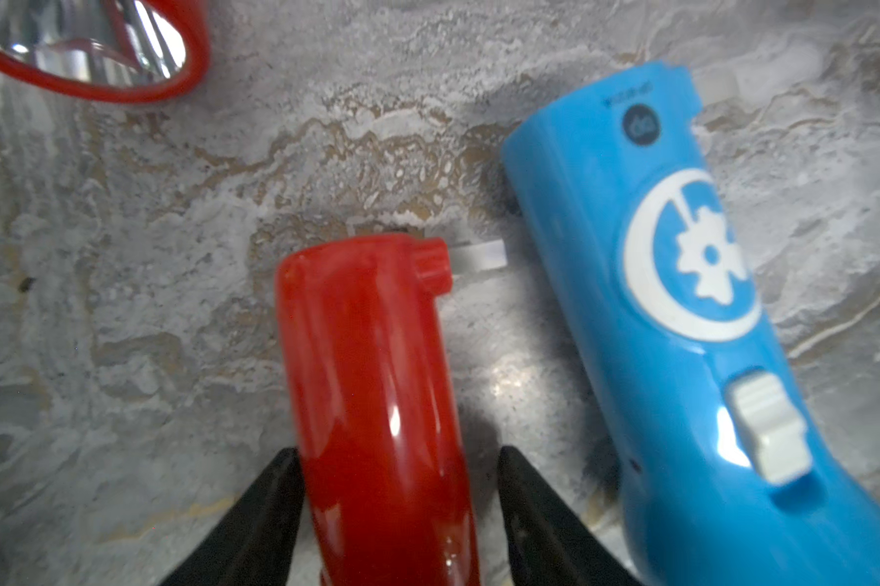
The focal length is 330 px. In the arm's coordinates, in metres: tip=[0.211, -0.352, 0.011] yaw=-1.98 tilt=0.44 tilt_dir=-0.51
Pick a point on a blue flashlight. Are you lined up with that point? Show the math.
Blue flashlight: at (651, 307)
Where the gripper would land: (400, 465)
Gap right in the picture ~ 0.048 m
Gap up in the picture ~ 0.046 m
Picture right, in the arm's axes = (cos(yaw), sin(yaw)) = (cos(-1.98), sin(-1.98)) = (-0.398, -0.917)
Picture up, in the arm's axes = (-sin(yaw), cos(yaw)) = (0.917, -0.398)
Move = gap right * picture right + gap up * picture up = 0.048 * (-0.398, -0.917) + 0.046 * (0.917, -0.398) = (0.023, -0.062) m
Target = tip + move = (0.211, -0.352) + (0.023, -0.062) = (0.234, -0.414) m
Length of the move = sqrt(0.023**2 + (-0.062)**2) = 0.066 m
Lined up (within 0.02 m)? 0.066 >= 0.02, so no
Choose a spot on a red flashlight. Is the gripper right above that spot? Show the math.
Red flashlight: at (374, 389)
Where the gripper would land: (400, 465)
Gap right in the picture ~ -0.006 m
Gap up in the picture ~ 0.030 m
Picture right, in the arm's axes = (cos(yaw), sin(yaw)) = (cos(-1.98), sin(-1.98)) = (-0.398, -0.917)
Picture up, in the arm's axes = (-sin(yaw), cos(yaw)) = (0.917, -0.398)
Move = gap right * picture right + gap up * picture up = -0.006 * (-0.398, -0.917) + 0.030 * (0.917, -0.398) = (0.030, -0.006) m
Target = tip + move = (0.211, -0.352) + (0.030, -0.006) = (0.241, -0.358) m
Length of the move = sqrt(0.030**2 + (-0.006)**2) = 0.031 m
Lined up (within 0.02 m)? 0.031 >= 0.02, so no
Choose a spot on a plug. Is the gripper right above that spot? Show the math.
Plug: at (479, 259)
Where the gripper would land: (400, 465)
Gap right in the picture ~ 0.023 m
Gap up in the picture ~ 0.056 m
Picture right, in the arm's axes = (cos(yaw), sin(yaw)) = (cos(-1.98), sin(-1.98)) = (-0.398, -0.917)
Picture up, in the arm's axes = (-sin(yaw), cos(yaw)) = (0.917, -0.398)
Move = gap right * picture right + gap up * picture up = 0.023 * (-0.398, -0.917) + 0.056 * (0.917, -0.398) = (0.042, -0.043) m
Target = tip + move = (0.211, -0.352) + (0.042, -0.043) = (0.253, -0.395) m
Length of the move = sqrt(0.042**2 + (-0.043)**2) = 0.060 m
Lined up (within 0.02 m)? 0.060 >= 0.02, so no
